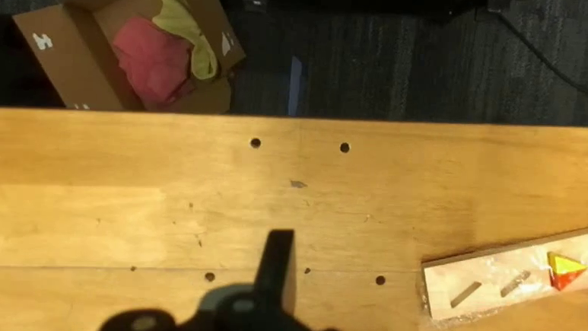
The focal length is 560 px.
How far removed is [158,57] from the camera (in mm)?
1288

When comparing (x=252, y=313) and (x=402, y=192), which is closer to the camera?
(x=252, y=313)

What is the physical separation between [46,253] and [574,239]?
0.481m

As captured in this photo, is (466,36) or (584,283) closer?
(584,283)

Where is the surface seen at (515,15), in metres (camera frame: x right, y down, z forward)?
(0.533, -0.361, 1.309)

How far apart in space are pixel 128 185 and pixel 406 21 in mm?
971

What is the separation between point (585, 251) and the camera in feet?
1.613

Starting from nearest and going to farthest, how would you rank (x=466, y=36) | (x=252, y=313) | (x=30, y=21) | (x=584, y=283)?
(x=252, y=313) < (x=584, y=283) < (x=30, y=21) < (x=466, y=36)

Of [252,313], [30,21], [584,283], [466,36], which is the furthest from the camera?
[466,36]

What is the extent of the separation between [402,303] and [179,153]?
0.823 feet

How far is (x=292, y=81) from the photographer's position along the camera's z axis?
134.3cm

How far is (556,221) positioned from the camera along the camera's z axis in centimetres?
51.1

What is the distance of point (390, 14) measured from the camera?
4.296 ft

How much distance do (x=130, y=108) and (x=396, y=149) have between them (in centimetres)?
84.3

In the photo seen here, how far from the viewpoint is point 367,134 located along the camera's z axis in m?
0.501

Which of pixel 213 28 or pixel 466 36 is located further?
pixel 466 36

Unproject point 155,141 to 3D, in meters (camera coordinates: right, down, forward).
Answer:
(-0.121, -0.021, 0.505)

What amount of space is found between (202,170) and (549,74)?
111.3 centimetres

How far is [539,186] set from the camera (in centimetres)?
50.6

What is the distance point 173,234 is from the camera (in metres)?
0.518

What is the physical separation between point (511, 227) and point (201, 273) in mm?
293

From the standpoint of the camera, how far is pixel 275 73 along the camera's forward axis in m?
1.340

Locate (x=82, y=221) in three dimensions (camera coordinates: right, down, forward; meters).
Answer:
(-0.188, 0.051, 0.517)
